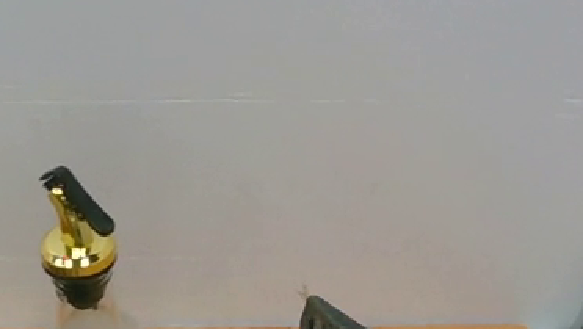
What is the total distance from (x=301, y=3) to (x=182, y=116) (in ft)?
0.384

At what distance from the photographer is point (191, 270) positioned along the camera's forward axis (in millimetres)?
588

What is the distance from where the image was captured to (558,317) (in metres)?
0.689

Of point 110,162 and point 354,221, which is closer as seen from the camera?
point 110,162

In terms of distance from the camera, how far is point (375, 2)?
0.493 m

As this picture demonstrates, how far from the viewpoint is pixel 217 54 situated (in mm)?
489

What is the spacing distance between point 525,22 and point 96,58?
30.3 centimetres

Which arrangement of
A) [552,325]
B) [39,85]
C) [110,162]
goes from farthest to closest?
[552,325] > [110,162] > [39,85]

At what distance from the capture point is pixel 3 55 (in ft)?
1.505

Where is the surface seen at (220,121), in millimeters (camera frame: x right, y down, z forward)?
(-56, -32, 517)

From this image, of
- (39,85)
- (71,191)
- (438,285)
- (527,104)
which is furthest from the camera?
(438,285)

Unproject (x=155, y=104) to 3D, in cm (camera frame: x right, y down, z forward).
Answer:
(-10.2, -4.5, 50.0)

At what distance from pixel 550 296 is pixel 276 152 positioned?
31.1cm

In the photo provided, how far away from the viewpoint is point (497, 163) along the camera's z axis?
22.94 inches

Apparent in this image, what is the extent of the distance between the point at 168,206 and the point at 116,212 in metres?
0.043

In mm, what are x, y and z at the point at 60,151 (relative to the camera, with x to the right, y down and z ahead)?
(-180, -11, 506)

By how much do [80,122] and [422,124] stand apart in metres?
0.262

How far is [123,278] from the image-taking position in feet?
1.900

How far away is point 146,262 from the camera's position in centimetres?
57.5

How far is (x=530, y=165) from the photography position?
1.929ft

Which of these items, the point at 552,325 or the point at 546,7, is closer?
the point at 546,7

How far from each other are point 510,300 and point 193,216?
1.022ft

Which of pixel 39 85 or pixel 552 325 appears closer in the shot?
pixel 39 85
